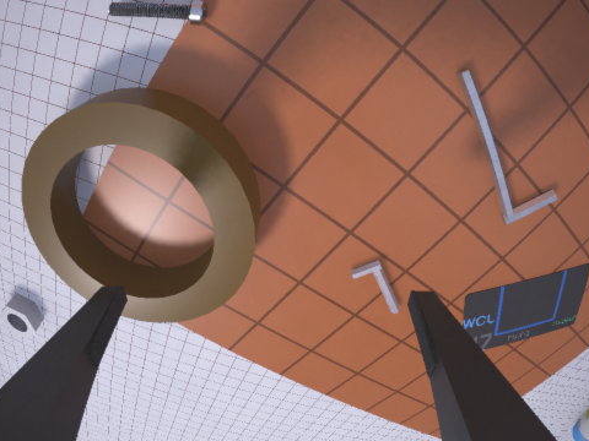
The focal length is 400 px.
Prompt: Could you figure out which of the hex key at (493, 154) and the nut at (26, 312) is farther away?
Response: The nut.

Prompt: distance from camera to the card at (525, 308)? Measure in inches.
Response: 8.1in.

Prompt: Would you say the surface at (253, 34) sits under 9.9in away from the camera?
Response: Yes.

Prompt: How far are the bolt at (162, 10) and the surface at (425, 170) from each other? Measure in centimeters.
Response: 12.4cm.

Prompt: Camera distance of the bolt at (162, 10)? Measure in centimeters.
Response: 12.4cm.

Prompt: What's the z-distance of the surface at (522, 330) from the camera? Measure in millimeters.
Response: 215mm.

